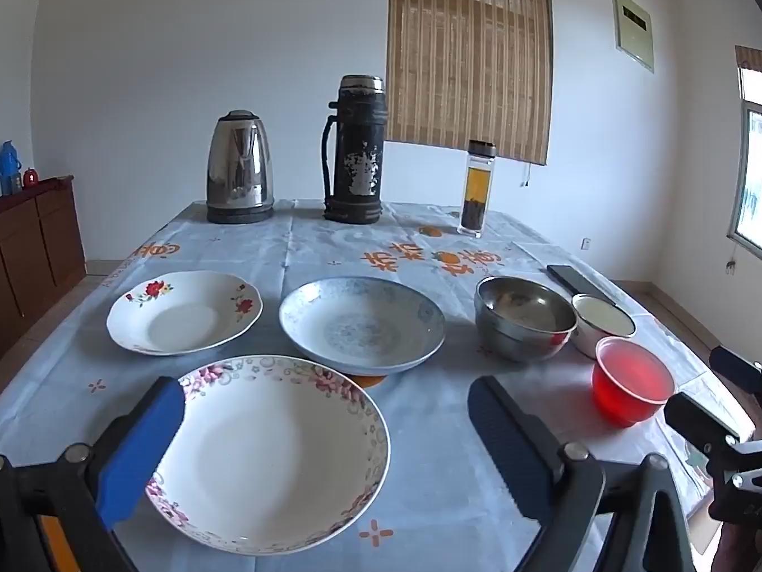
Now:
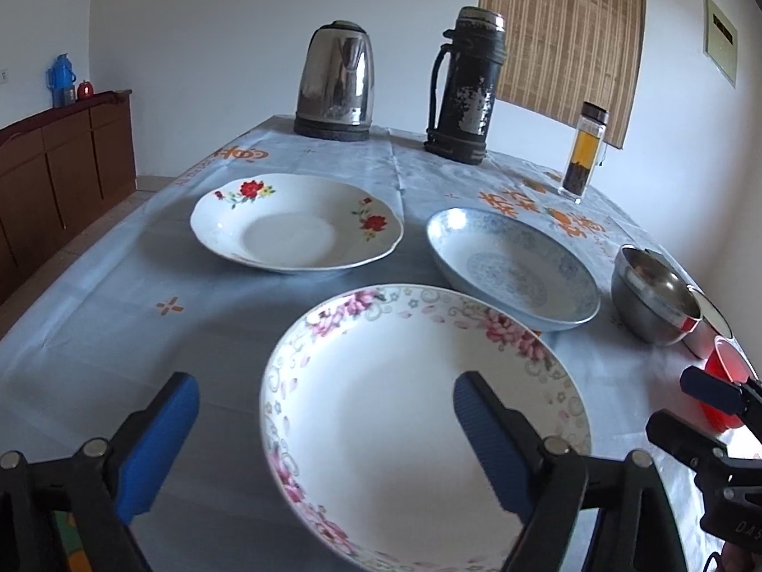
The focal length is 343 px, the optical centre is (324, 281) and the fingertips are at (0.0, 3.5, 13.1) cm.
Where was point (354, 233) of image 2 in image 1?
[230, 316]
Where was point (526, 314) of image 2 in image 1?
[369, 363]
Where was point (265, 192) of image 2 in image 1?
[165, 290]
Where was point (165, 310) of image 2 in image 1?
[94, 388]
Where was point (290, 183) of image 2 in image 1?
[184, 280]
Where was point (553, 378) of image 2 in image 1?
[366, 414]
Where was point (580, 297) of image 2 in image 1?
[431, 338]
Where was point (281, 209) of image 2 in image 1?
[178, 302]
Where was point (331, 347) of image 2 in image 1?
[194, 406]
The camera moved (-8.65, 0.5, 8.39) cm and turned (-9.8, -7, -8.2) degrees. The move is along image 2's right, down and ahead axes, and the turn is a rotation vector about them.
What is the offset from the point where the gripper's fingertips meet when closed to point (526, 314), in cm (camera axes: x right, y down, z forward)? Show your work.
In image 1: (369, 363)
Lens distortion: too large to triangulate
Depth ~ 20.3 cm
Right of the camera ~ 13.7 cm
Down from the camera ~ 2.2 cm
From the fingertips = (right, down, depth) - fingertips = (13.7, 2.2, 20.3) - (0.0, 3.5, 13.1) = (13.7, -1.3, 7.2) cm
Between the fingers? no
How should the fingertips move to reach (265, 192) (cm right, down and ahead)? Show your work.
In image 1: (165, 290)
Lens distortion: too large to triangulate
Depth ~ 33.6 cm
Right of the camera ~ -6.0 cm
Down from the camera ~ -8.9 cm
From the fingertips = (right, down, depth) - fingertips = (-6.0, -8.9, 33.6) - (0.0, 3.5, 13.1) = (-6.0, -12.4, 20.5) cm
Between the fingers? no
